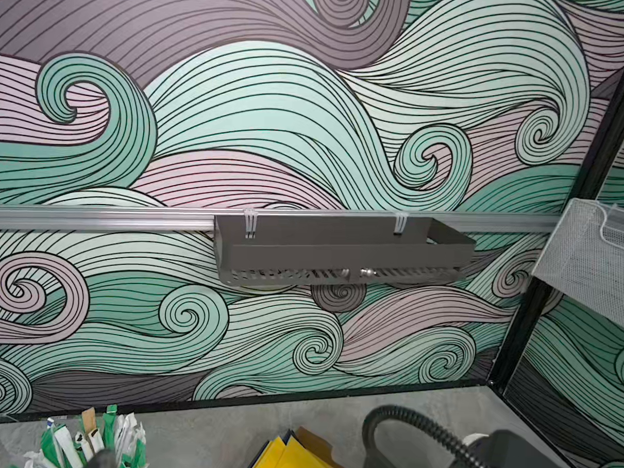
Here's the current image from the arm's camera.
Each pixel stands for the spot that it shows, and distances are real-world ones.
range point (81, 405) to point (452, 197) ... 0.84 m.
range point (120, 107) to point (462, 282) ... 0.75 m.
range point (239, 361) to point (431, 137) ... 0.55 m.
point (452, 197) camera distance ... 0.74 m.
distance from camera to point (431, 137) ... 0.68 m.
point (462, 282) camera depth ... 0.84 m.
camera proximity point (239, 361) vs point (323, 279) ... Point (323, 279).
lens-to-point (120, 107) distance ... 0.48 m.
